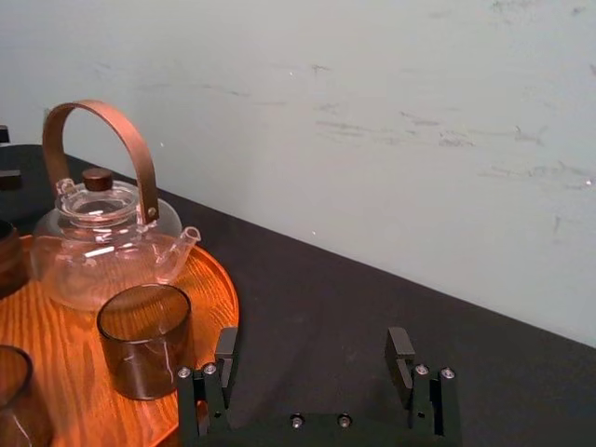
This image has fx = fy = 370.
pixel [476, 21] z-depth - 31 cm.
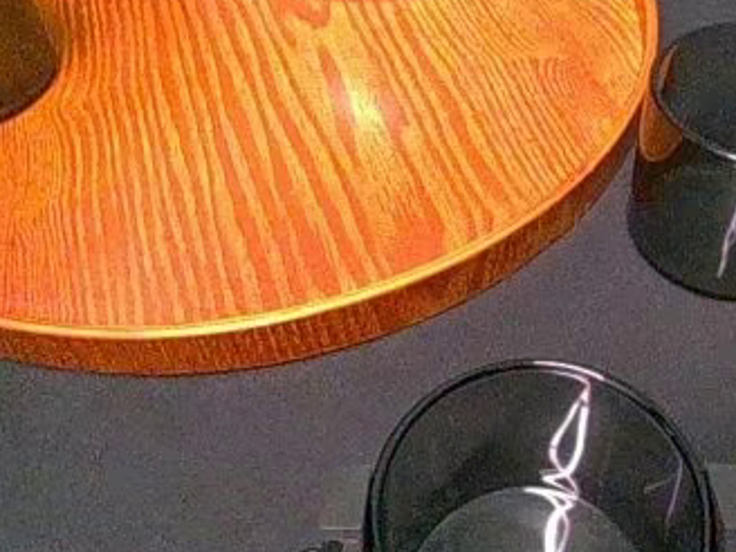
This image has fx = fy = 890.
pixel [144, 530] z-depth - 24 cm.
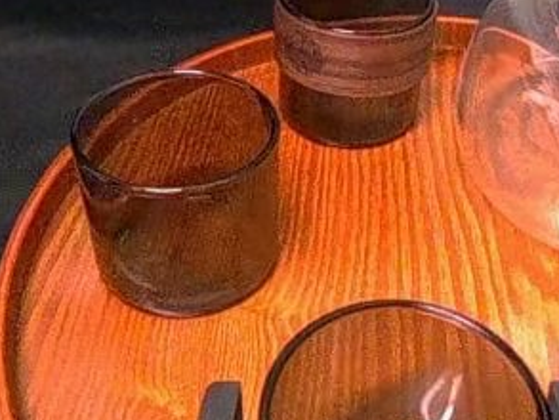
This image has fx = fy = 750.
pixel [367, 407] z-depth - 20 cm.
